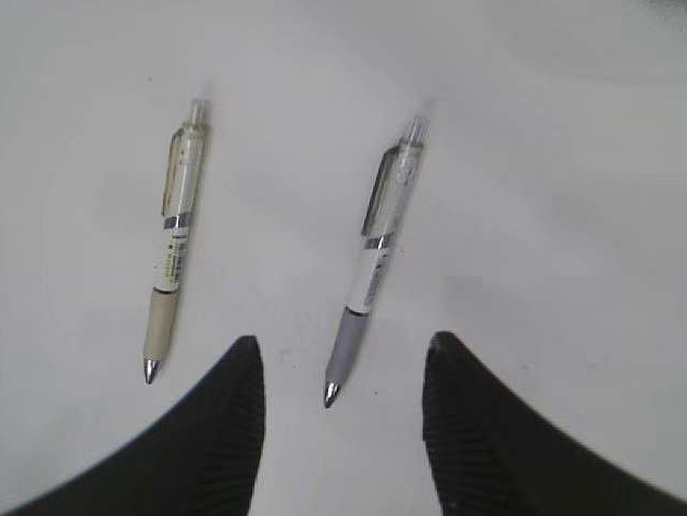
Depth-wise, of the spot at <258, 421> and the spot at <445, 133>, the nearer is the spot at <258, 421>.
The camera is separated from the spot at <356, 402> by 274 mm.
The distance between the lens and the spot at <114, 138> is 264 mm.
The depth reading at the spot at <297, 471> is 292 mm.
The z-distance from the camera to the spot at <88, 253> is 282 mm.
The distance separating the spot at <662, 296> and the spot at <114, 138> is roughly 264 mm.
